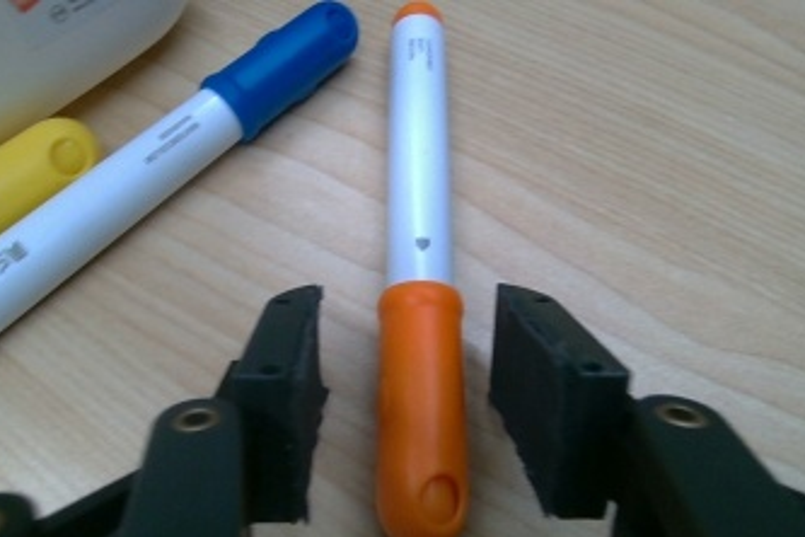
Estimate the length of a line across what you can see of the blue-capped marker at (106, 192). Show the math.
Actual size ≈ 1.4 cm
Edges: (90, 170), (129, 223)
Apparent size = √((129 − 90)² + (223 − 170)²) = 66 px
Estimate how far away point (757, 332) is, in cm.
11.7
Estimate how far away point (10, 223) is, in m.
0.11
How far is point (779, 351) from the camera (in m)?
0.12
